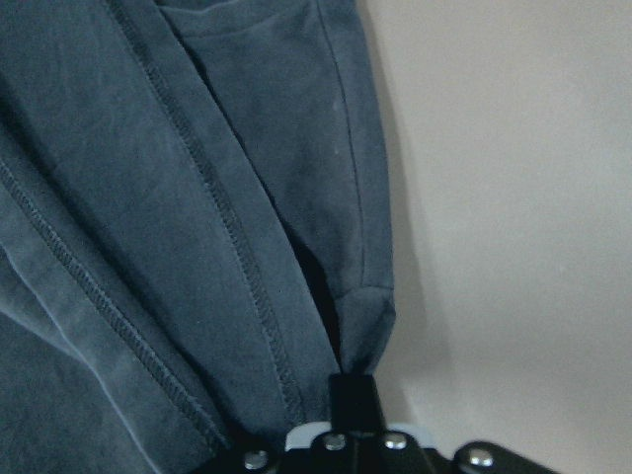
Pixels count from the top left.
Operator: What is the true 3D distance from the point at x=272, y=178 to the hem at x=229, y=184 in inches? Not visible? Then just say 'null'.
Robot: Approx. 0.7 in.
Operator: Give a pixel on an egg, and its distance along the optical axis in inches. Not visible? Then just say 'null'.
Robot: null
